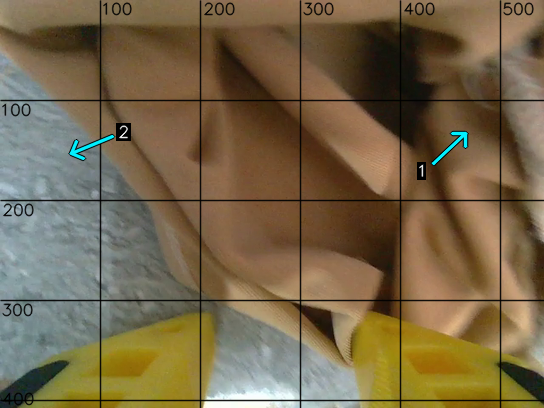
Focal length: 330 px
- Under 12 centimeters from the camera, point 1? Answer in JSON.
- {"result": true}
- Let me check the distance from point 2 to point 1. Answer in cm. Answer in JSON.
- {"result_cm": 9.0}
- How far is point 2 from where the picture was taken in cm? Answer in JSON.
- {"result_cm": 7.7}
